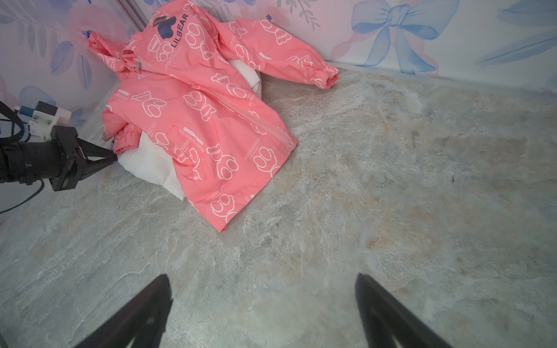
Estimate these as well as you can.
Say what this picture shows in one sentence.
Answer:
A coral-pink garment with white printed outlines lies on a mottled grey surface, with a black robotic gripper at the left touching or nearly touching it.
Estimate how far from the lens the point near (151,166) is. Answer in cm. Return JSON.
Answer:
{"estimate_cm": 36.8}
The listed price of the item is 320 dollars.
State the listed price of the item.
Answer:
320 dollars
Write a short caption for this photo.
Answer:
A black gripper reaches toward a coral-pink printed garment on a grey surface.
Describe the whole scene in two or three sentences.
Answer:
A coral-pink jacket-like garment with white outline prints is spread over a mottled grey-beige surface, with some white material showing beneath it. A black gripper reaches in from the left, and two dark, blurry shapes rise from the bottom edge. Behind the surface is a pale backdrop decorated with blue bows and leaves.
